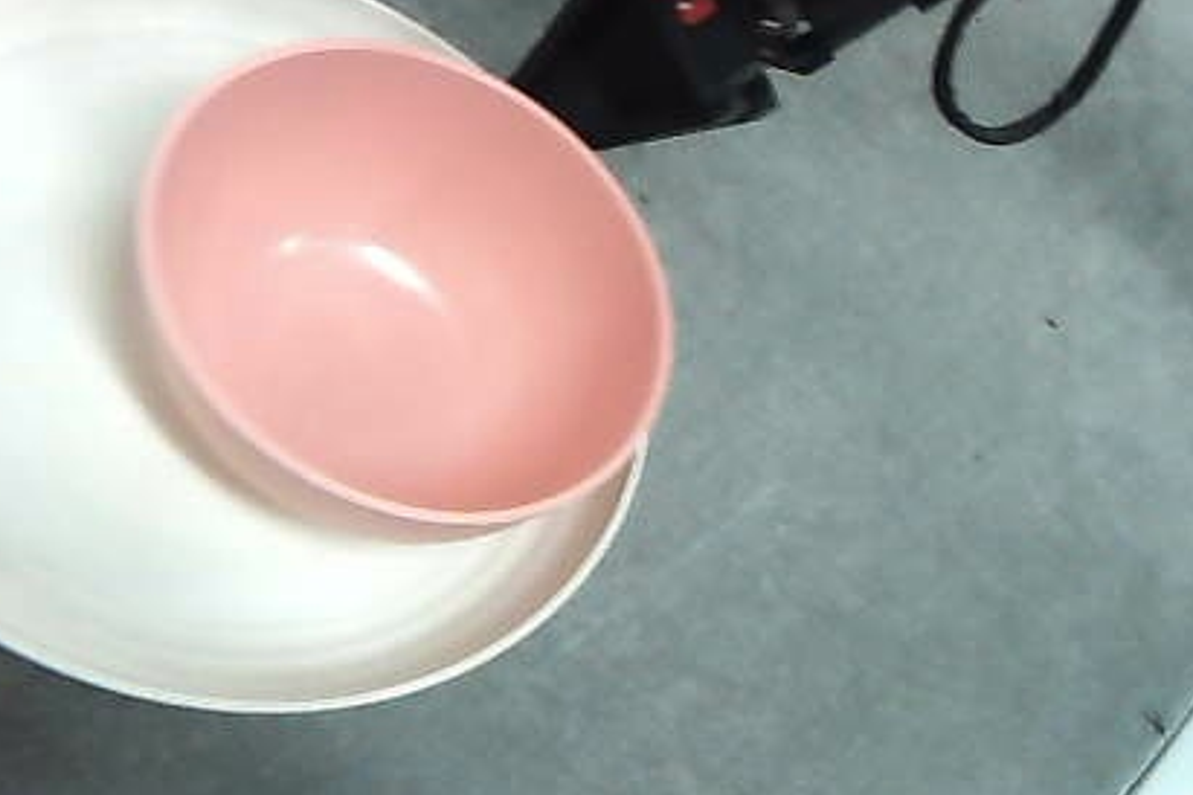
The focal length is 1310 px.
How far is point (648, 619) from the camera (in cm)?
38.9
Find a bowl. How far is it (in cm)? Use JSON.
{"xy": [404, 288], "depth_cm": 35.6}
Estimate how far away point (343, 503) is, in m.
0.288
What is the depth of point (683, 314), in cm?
44.5
